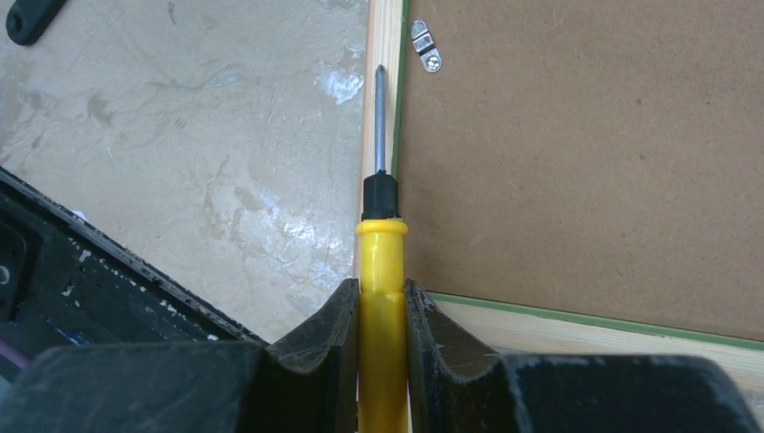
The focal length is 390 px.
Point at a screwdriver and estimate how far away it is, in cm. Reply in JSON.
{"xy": [383, 372], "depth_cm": 11.5}
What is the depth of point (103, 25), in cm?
22.9
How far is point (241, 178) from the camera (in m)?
0.209
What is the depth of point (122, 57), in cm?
22.7
